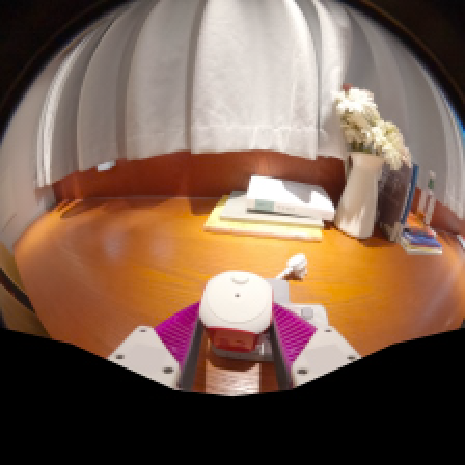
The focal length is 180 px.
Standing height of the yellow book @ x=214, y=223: 2.0 centimeters
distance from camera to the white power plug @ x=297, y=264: 27.9 centimeters
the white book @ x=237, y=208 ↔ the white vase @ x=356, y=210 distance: 30.7 centimeters
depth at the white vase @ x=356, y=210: 37.3 centimeters
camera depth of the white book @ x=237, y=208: 46.4 centimeters
